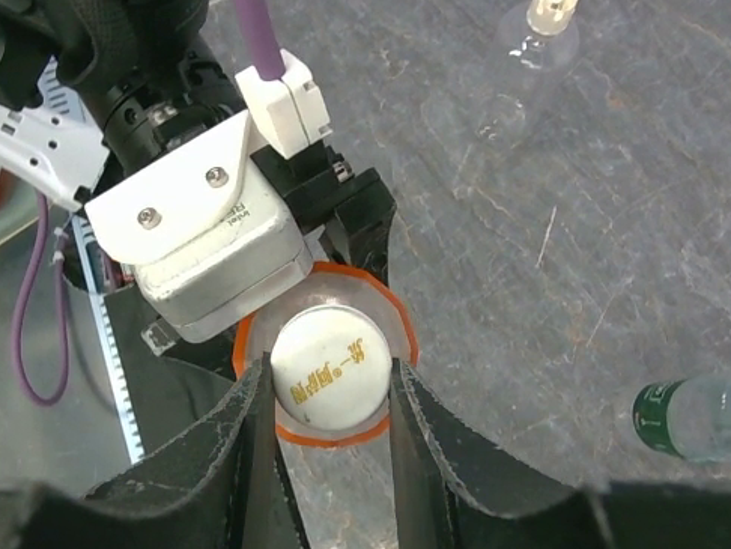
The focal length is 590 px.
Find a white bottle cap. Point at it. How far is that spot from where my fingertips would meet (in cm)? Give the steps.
Where the fingertips would meet: at (334, 372), depth: about 14.9 cm
White bottle cap: at (331, 364), depth: about 13.9 cm
Ahead = object depth - fingertip depth = 13.9 - 14.9 = -1.0 cm
Right of the fingertips: about -0.1 cm
Down from the fingertips: about -0.3 cm
Distance = sqrt(ahead^2 + right^2 + down^2) = sqrt((-1.0)^2 + (-0.1)^2 + (-0.3)^2) = 1.0 cm
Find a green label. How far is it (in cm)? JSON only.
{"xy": [656, 418], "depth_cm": 45.2}
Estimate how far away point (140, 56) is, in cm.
20.1
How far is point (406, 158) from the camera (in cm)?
60.8
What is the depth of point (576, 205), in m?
0.592
